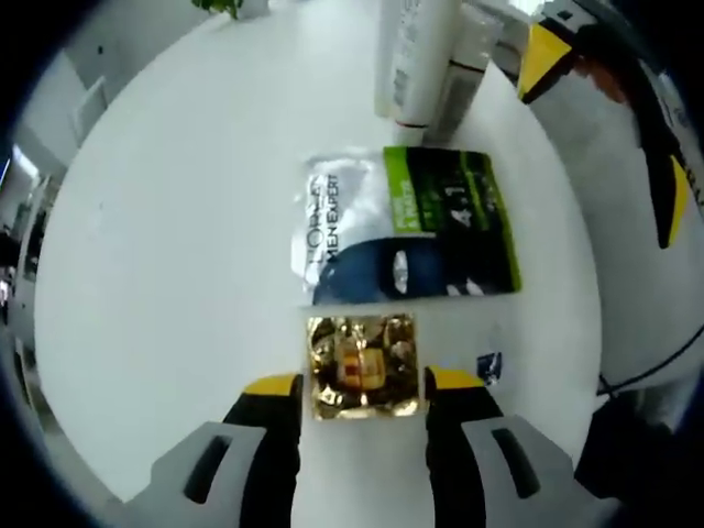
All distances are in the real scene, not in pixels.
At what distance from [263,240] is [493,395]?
0.190 metres

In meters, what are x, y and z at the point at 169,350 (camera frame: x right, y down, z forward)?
(-0.141, 0.065, 0.124)

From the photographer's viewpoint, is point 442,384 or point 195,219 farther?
point 195,219

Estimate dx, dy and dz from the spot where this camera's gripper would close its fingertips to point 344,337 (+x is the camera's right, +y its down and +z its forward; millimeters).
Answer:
(-5, -8, 8)

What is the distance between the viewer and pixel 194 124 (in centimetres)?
18.9

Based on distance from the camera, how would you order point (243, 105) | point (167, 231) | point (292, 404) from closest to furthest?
1. point (292, 404)
2. point (167, 231)
3. point (243, 105)

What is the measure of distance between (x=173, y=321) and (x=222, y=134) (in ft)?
0.589

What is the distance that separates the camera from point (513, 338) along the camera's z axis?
0.431 ft

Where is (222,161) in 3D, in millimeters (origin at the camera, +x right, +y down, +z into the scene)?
(-120, -91, 169)

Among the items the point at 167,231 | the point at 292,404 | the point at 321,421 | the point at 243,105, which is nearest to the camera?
the point at 292,404

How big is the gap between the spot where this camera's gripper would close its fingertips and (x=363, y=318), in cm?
2.2

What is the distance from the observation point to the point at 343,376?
12.5 centimetres

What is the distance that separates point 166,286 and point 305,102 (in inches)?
8.26

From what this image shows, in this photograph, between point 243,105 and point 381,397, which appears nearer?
point 381,397

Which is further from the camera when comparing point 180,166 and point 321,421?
point 180,166

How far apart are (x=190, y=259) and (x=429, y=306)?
0.173 m

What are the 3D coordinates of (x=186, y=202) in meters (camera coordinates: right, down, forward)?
(-0.148, -0.052, 0.158)

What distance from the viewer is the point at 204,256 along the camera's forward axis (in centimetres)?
14.5

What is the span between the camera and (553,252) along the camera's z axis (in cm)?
15.0

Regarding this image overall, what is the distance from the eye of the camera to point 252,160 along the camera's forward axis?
6.62 inches

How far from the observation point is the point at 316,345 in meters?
0.130

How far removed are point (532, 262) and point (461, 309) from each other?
0.258 ft

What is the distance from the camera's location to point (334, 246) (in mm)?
145

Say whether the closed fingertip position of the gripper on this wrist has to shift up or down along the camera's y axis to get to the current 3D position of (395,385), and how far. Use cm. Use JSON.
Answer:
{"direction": "down", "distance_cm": 2.2}

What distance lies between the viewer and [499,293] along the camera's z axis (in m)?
0.138

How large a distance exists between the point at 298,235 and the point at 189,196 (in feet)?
0.381

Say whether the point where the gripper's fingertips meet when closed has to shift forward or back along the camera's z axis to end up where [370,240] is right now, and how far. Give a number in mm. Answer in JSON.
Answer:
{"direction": "forward", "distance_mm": 21}
